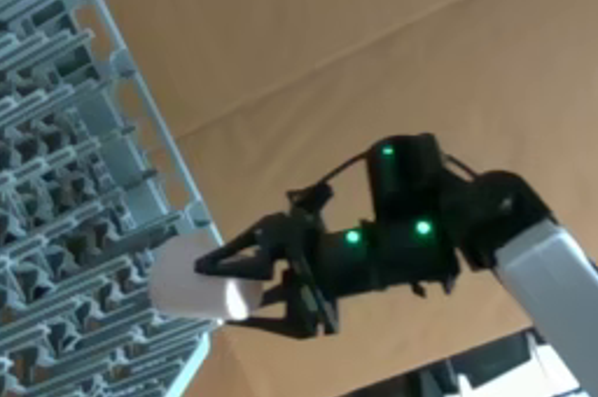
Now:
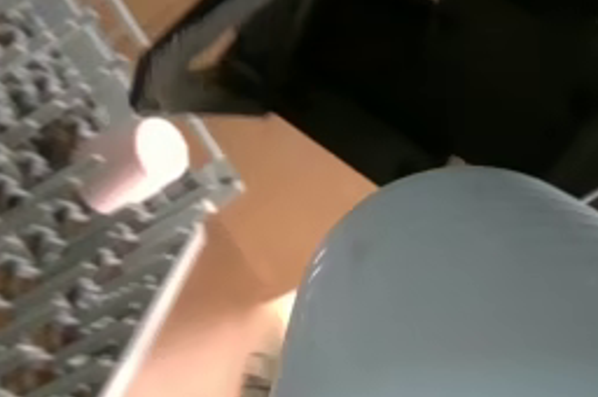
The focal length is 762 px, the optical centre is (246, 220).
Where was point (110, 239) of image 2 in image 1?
[126, 339]
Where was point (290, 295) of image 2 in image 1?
out of view
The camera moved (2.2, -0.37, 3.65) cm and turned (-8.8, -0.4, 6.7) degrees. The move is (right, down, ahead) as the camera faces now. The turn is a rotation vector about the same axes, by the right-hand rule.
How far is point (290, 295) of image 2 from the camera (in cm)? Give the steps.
In image 1: out of view, so can't triangulate
Depth by eye ≈ 109.7 cm
